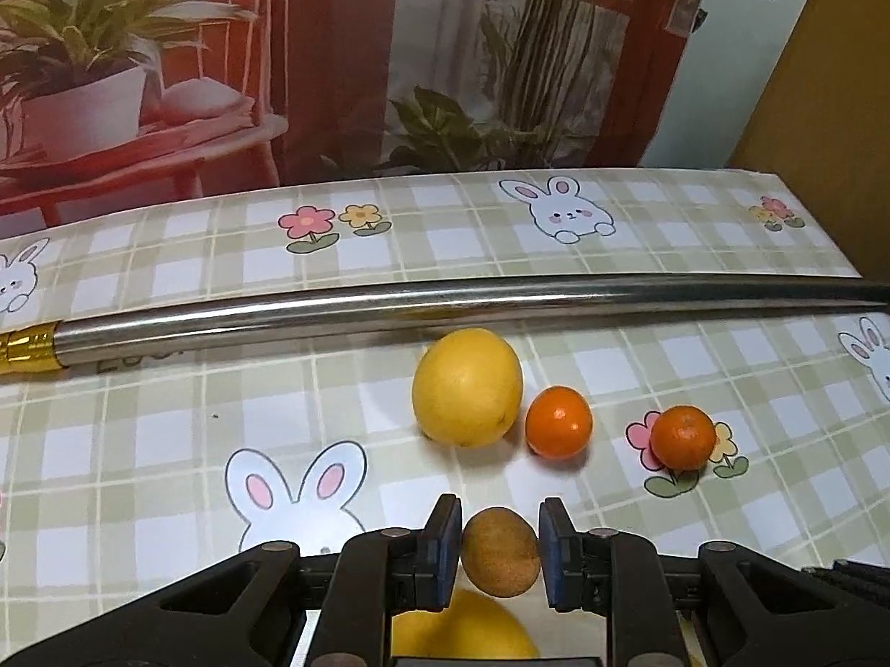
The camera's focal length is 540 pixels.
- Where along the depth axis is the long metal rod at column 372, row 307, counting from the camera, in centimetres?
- about 29.5 centimetres
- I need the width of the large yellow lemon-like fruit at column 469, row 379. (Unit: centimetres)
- about 5.3 centimetres
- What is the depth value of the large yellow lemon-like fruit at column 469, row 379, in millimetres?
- about 250 millimetres
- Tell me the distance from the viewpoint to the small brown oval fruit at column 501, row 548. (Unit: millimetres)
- about 137 millimetres
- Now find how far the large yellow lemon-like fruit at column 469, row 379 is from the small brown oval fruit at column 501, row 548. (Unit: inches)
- about 4.8 inches
